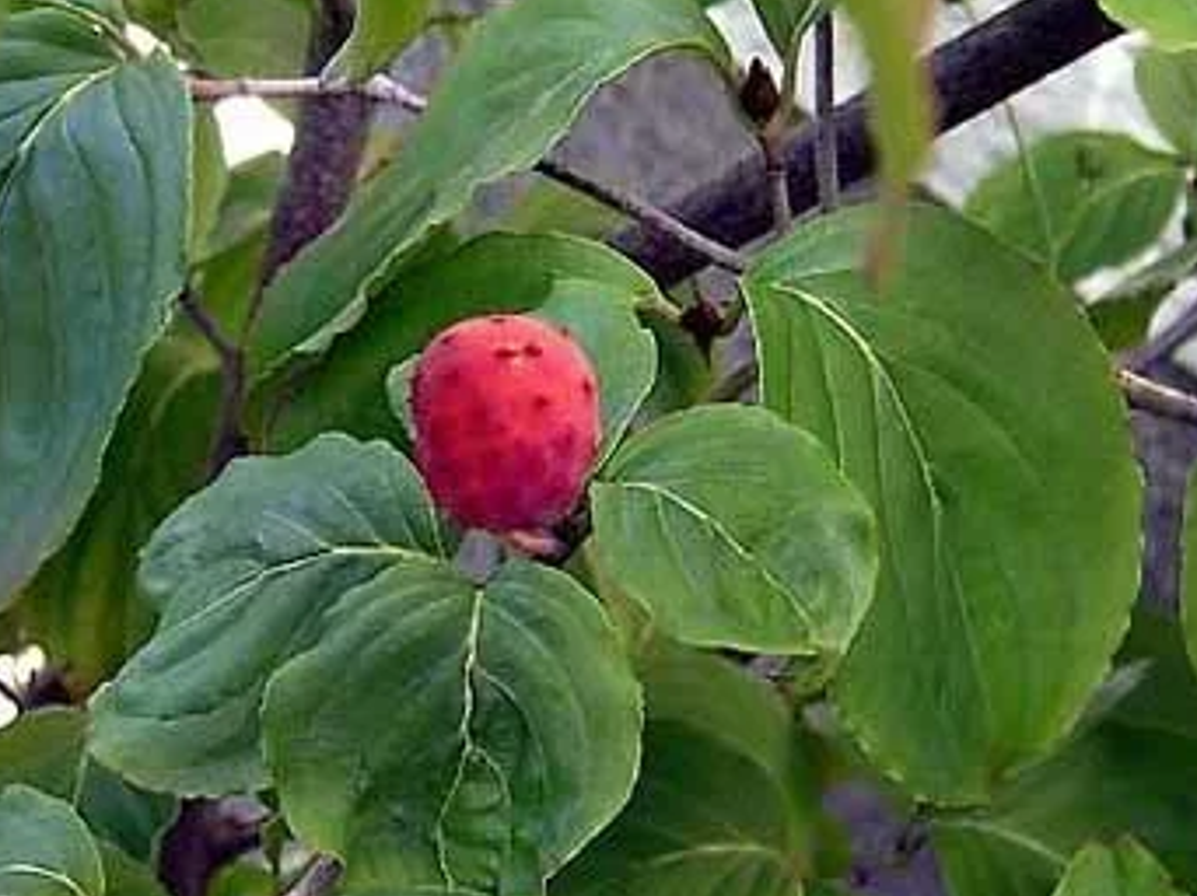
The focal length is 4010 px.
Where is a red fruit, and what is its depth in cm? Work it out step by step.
Pixel: (505, 421)
Edges: (498, 316), (512, 530)
Size in the image = √((512 − 498)² + (530 − 316)²) = 214 px
True size ≈ 2.2 cm
Distance = focal length × true size ÷ size in the image = 4010 × 2.2 ÷ 214 = 41.2 cm
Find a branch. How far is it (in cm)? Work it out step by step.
Pixel: (848, 124)
Edges: (635, 260), (1100, 8)
Size in the image = √((1100 − 635)² + (260 − 8)²) = 529 px
True size ≈ 6.5 cm
Distance = focal length × true size ÷ size in the image = 4010 × 6.5 ÷ 529 = 49.3 cm
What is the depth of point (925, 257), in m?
0.439
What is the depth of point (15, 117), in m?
0.435
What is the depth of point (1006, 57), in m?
0.490
